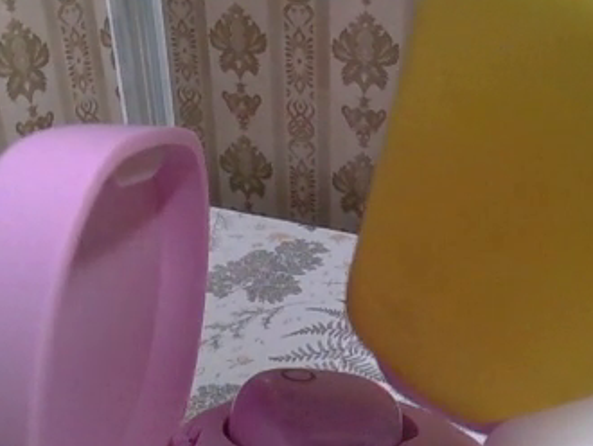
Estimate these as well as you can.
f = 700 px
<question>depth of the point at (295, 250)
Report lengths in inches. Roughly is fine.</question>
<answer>About 26 inches from the camera.</answer>
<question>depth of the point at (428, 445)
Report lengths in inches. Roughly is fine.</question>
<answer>About 3 inches from the camera.</answer>
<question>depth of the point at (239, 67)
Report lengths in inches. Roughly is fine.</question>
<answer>About 30 inches from the camera.</answer>
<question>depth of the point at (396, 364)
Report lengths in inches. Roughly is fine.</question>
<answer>About 2 inches from the camera.</answer>
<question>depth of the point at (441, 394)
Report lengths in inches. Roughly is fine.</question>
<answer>About 2 inches from the camera.</answer>
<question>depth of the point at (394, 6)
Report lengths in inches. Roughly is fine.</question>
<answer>About 26 inches from the camera.</answer>
